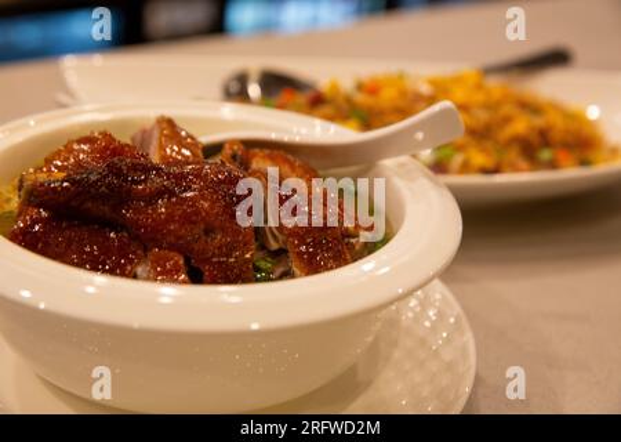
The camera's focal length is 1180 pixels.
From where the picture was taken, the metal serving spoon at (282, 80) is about 67 centimeters away.
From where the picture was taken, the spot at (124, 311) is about 33 centimeters away.
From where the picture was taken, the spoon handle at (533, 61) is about 71 centimeters away.
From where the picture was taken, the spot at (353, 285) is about 35 centimeters away.
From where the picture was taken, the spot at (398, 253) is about 36 centimeters away.
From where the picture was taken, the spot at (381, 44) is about 86 centimeters away.
